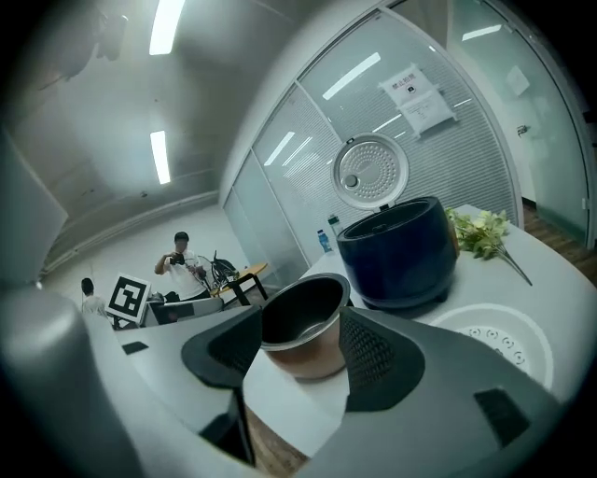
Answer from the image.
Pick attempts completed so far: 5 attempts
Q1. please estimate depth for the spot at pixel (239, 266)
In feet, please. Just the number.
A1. 11.1

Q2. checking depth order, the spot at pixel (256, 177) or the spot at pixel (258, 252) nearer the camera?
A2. spot at pixel (256, 177)

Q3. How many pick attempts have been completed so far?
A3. 5 pick attempts have been completed so far.

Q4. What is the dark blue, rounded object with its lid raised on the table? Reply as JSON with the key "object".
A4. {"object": "rice cooker"}

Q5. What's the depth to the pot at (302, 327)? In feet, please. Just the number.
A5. 1.2

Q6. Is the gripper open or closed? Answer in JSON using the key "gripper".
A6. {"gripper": "open"}

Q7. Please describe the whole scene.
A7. A gripper reaches over a white table in a bright room with frosted glass partitions. On the table are kitchen items, a sprig of green leaves, a white dish and some bottles. In the background a person in a white top stands near a black and white square marker.

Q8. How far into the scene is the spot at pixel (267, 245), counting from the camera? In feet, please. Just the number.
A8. 8.3

